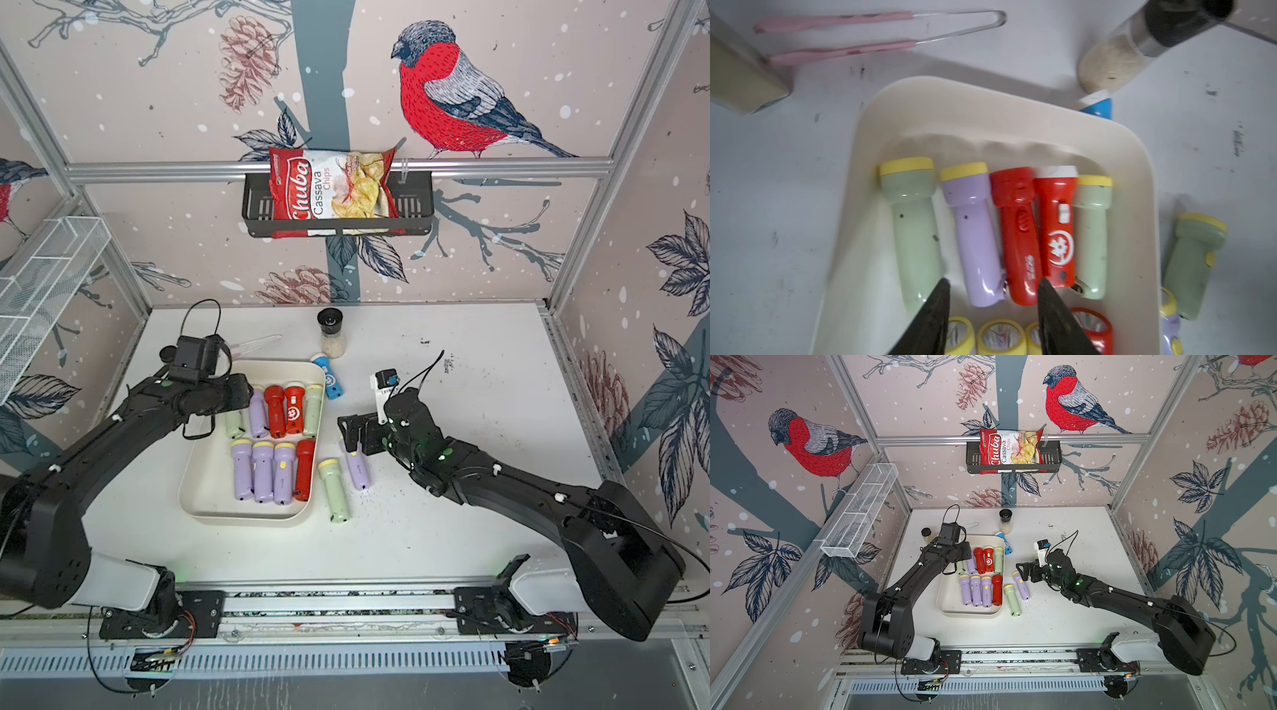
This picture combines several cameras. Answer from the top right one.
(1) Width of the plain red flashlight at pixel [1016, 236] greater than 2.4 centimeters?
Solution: yes
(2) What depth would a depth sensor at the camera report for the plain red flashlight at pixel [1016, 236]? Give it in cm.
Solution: 18.3
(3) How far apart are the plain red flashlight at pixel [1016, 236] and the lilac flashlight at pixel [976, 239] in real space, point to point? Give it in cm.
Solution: 3.7
